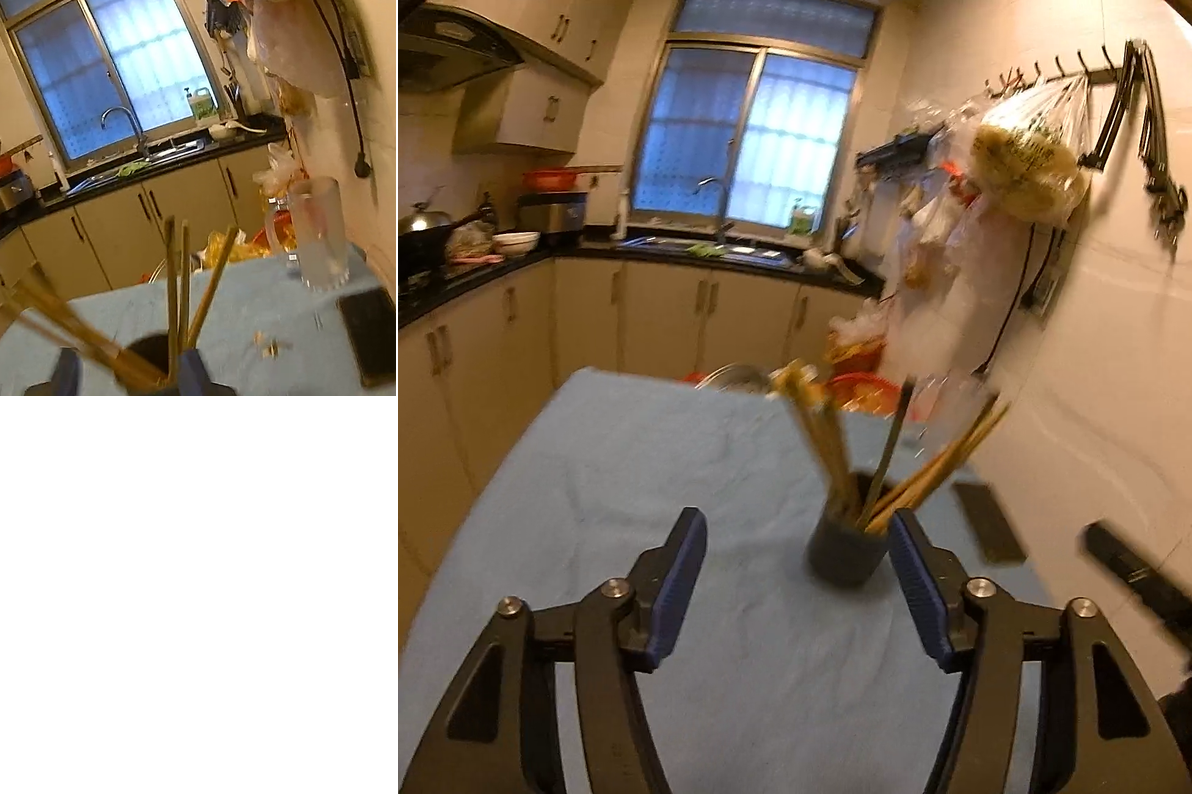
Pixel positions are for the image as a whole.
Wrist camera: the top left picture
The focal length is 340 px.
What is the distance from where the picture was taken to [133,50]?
204.8cm

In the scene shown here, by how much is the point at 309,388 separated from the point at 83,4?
2.31 meters

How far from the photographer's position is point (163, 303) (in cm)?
54.2

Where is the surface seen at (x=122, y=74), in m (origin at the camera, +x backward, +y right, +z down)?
(-2.087, -0.449, -0.826)

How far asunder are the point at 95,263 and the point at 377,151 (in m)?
1.46

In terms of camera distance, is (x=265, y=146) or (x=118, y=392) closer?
(x=118, y=392)

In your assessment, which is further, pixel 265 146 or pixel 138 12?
pixel 138 12

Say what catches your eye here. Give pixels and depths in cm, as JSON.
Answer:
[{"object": "phone", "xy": [378, 340], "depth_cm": 32.8}]

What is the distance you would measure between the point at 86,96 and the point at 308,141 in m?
1.55

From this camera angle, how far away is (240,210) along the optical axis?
5.107 feet

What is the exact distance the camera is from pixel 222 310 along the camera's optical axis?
1.582 feet

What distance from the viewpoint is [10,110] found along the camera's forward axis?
1.98 m

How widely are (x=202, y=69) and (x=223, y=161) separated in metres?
0.87

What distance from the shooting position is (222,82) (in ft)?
6.29

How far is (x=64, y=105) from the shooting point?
2.13 meters

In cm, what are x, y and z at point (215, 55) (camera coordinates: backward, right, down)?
(-188.0, 13.7, -84.5)

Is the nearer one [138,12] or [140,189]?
[140,189]

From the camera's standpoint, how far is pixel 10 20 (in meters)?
1.87
